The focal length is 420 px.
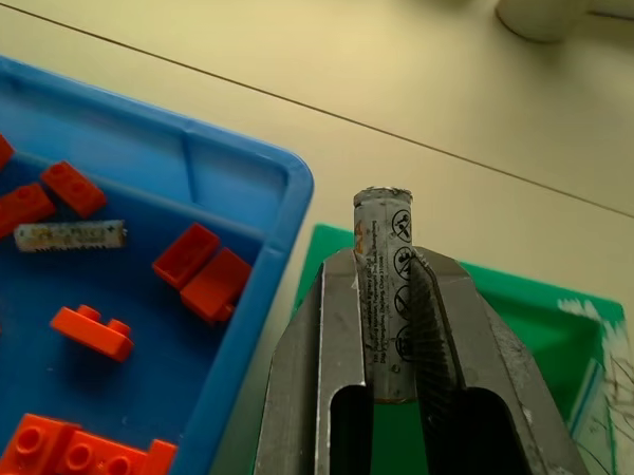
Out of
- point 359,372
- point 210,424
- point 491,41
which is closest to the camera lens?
point 359,372

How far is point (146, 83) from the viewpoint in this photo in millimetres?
258

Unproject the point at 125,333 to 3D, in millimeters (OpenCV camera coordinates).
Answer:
(-83, 41, 180)

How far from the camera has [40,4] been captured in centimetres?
27.8

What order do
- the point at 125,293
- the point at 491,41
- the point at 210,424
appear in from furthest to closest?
1. the point at 491,41
2. the point at 125,293
3. the point at 210,424

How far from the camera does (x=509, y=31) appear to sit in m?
0.351

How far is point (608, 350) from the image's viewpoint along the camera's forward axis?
0.143 meters

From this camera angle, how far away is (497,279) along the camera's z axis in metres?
0.154

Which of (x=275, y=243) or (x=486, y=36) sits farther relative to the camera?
(x=486, y=36)

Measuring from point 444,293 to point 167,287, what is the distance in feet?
0.521

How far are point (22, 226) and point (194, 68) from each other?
0.477 feet

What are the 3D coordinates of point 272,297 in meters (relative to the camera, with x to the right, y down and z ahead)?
(-0.016, 0.021, 0.149)

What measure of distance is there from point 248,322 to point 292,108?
171 mm

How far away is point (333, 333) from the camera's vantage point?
0.066 metres

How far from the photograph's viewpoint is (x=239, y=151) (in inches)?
6.74

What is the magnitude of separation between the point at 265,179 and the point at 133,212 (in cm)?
8.0

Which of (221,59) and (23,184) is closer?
(23,184)

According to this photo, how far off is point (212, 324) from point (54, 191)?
111mm

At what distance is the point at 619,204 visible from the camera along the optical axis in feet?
0.916

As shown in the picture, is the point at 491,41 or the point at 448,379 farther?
the point at 491,41

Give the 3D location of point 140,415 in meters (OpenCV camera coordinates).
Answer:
(-0.074, 0.075, 0.174)

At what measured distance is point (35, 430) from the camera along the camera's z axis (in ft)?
0.493

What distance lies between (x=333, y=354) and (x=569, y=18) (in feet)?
1.306
